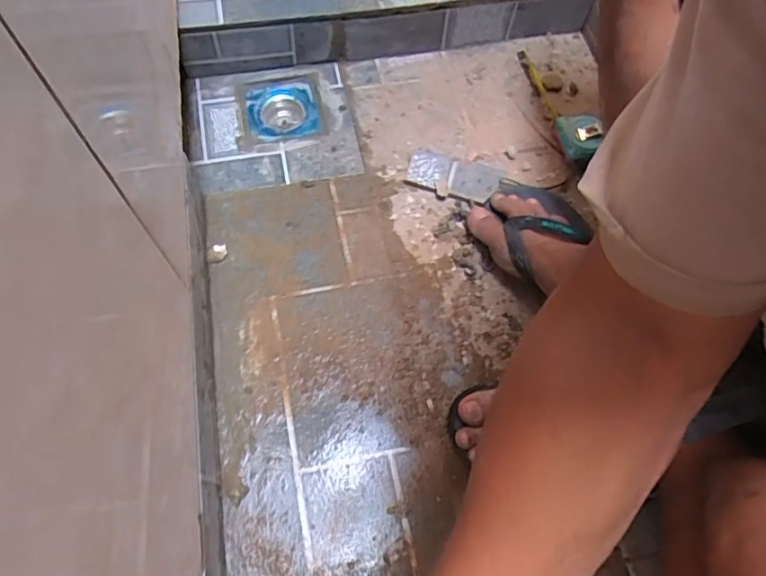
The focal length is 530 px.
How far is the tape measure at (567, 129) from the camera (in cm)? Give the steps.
Opposite edges: (525, 50), (577, 162)
Actual size ≈ 17.5 cm
Size in the image = √((577 − 525)² + (162 − 50)²) = 123 px
Distance = focal length × actual size ÷ size in the image = 530 × 17.5 ÷ 123 = 75.4 cm
